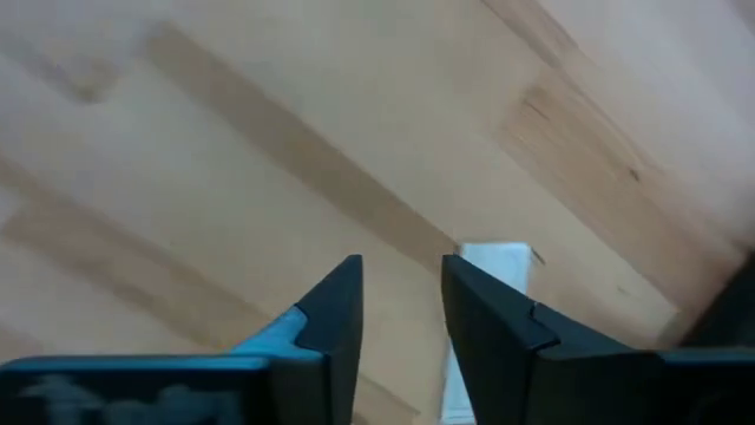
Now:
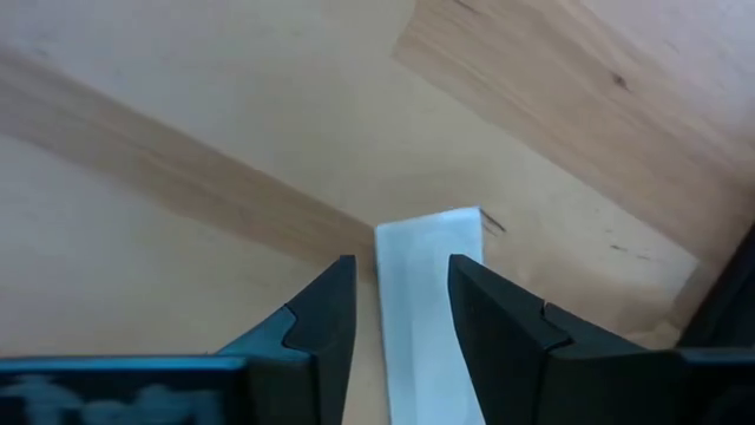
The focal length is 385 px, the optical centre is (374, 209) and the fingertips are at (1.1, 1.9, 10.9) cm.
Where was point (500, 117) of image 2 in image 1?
[552, 187]
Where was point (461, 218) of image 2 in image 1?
[515, 249]
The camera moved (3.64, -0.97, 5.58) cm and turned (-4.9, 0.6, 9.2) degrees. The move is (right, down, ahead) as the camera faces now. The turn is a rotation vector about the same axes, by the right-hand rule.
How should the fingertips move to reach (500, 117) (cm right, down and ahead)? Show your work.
Same point in image 1: (552, 187)
Lens distortion: small
Corrected for the turn = (552, 187) rotated by (4.9, -0.6, -9.2) degrees = (541, 126)
Parallax in x = 541 - 500 = 41 px
Pixels from centre = 541 - 374 = 167 px
Depth = (focal length * move right - pixels from centre * move ahead) / parallax = (385 * 3.64 - 167 * 5.58) / 41 = (1401.4 - 931.86) / 41 = 469.54 / 41 = 11.5 cm
Right of the camera = (x - centre x) * depth / focal length = (500 - 374) * 11.5 / 385 = 3.8 cm
Down from the camera = (y - centre y) * depth / focal length = (117 - 209) * 11.5 / 385 = -2.7 cm
Offset = (right, down, depth) - fingertips = (3.8, -2.7, 11.5) - (1.1, 1.9, 10.9) = (2.7, -4.6, 0.6) cm
If I closed now, would that point be between the fingertips? no
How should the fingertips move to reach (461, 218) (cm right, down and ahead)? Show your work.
Same point in image 1: (515, 249)
Lens distortion: small
Corrected for the turn = (515, 249) rotated by (4.9, -0.6, -9.2) degrees = (512, 193)
Parallax in x = 512 - 461 = 51 px
Pixels from centre = 512 - 374 = 138 px
Depth = (focal length * move right - pixels from centre * move ahead) / parallax = (385 * 3.64 - 138 * 5.58) / 51 = (1401.4 - 770.04) / 51 = 631.36 / 51 = 12.4 cm
Right of the camera = (x - centre x) * depth / focal length = (461 - 374) * 12.4 / 385 = 2.8 cm
Down from the camera = (y - centre y) * depth / focal length = (218 - 209) * 12.4 / 385 = 0.3 cm
Offset = (right, down, depth) - fingertips = (2.8, 0.3, 12.4) - (1.1, 1.9, 10.9) = (1.7, -1.6, 1.5) cm
If I closed now, would that point be between the fingertips? no
